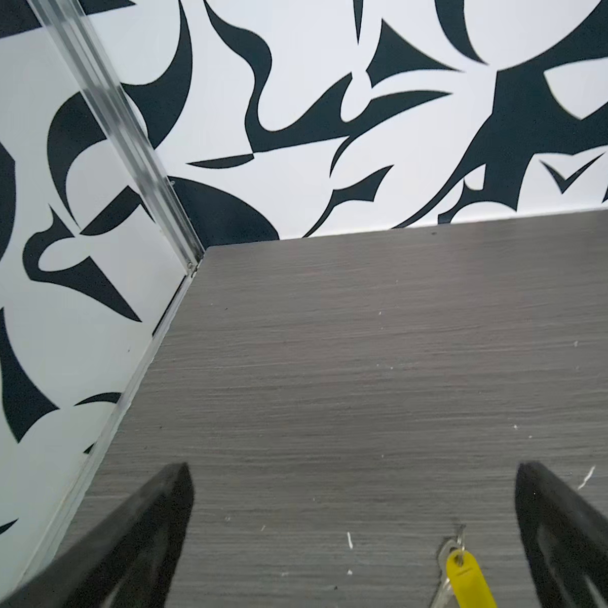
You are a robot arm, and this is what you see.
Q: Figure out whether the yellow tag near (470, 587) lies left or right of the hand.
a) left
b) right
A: b) right
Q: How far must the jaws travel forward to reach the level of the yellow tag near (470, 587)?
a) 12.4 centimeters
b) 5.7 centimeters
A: b) 5.7 centimeters
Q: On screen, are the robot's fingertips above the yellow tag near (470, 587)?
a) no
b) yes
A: b) yes
